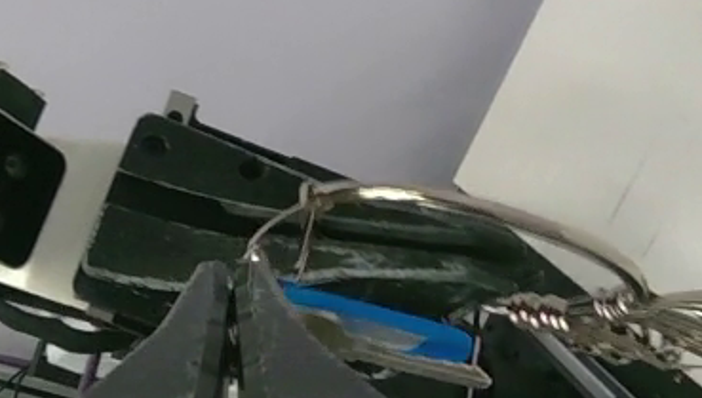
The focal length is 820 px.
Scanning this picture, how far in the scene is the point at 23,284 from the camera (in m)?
0.26

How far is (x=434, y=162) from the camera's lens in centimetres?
80.4

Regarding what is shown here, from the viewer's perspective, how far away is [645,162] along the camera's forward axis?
1.779 ft

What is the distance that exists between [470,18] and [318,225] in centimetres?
57.0

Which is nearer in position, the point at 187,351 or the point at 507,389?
the point at 187,351

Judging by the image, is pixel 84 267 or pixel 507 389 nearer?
pixel 84 267

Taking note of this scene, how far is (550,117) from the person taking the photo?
2.125 ft

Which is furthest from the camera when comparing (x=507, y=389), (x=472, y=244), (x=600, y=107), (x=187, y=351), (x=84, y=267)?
(x=600, y=107)

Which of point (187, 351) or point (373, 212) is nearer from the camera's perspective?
point (187, 351)

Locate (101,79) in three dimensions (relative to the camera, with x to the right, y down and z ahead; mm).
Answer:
(-216, -104, 688)

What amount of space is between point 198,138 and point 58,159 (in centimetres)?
5.1

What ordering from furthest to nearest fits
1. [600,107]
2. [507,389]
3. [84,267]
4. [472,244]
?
[600,107]
[507,389]
[84,267]
[472,244]

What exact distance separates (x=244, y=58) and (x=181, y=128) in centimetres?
47.5

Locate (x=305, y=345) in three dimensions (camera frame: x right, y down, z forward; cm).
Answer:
(-0.6, 1.8, 10.1)

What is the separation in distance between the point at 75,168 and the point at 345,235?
0.10 metres

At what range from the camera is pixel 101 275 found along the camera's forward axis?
23.7cm

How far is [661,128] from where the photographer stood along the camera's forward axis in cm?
54.1

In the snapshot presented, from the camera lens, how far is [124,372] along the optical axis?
0.09m

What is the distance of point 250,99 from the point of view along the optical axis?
2.398 feet

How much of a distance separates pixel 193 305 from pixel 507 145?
59.3 centimetres

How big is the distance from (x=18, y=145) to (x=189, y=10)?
461mm

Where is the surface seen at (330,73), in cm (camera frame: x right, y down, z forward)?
(-2.1, -11.3, 74.1)

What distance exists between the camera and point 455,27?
0.76 m
